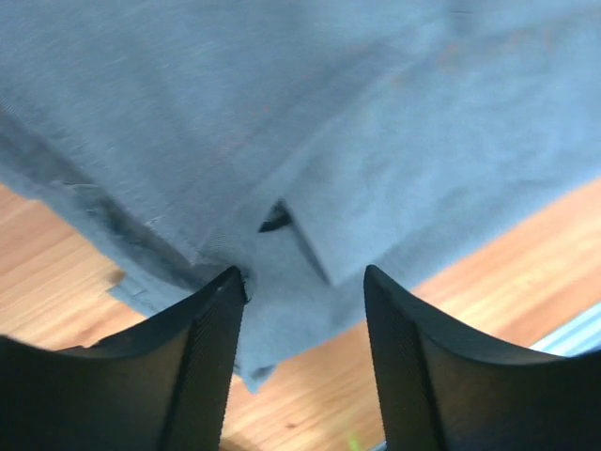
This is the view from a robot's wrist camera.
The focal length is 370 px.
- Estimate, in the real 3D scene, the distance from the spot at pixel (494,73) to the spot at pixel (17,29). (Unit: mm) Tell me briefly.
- distance from the spot at pixel (494,73) to the spot at pixel (17,29) is roughly 217 millimetres
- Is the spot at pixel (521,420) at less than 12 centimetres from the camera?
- yes
